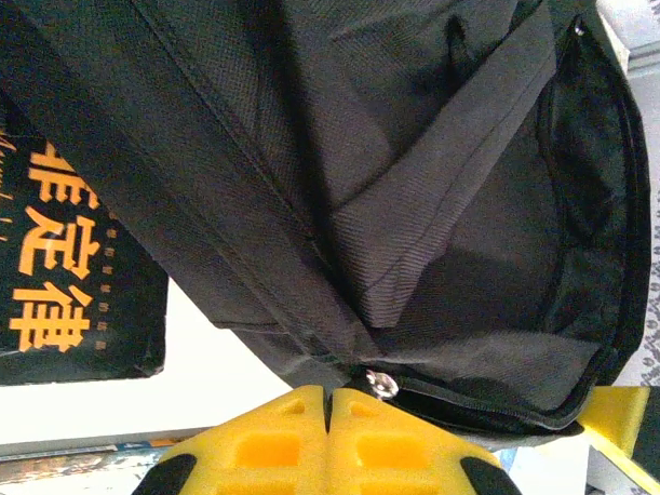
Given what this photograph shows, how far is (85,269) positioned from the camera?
0.593ft

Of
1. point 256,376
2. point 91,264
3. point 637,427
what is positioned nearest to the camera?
point 91,264

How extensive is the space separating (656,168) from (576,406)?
0.680 meters

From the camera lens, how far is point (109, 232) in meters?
0.187

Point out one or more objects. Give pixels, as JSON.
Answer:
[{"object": "silver zip rivet", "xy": [386, 384]}]

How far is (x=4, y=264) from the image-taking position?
162mm

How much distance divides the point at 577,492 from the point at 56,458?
27.56 inches

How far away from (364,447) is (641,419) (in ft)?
0.669

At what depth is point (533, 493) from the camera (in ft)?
1.688

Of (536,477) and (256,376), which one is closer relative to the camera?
(256,376)

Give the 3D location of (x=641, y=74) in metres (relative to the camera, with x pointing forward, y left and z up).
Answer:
(0.735, -0.534, 0.298)

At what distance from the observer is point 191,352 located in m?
0.227

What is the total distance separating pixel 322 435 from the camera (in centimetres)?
7.0

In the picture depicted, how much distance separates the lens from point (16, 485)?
0.573ft

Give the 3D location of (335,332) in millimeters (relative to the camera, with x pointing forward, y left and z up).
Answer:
(109, -1, -22)

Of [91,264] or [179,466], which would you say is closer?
[179,466]

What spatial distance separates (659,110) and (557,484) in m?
0.616

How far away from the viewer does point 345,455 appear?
0.209ft
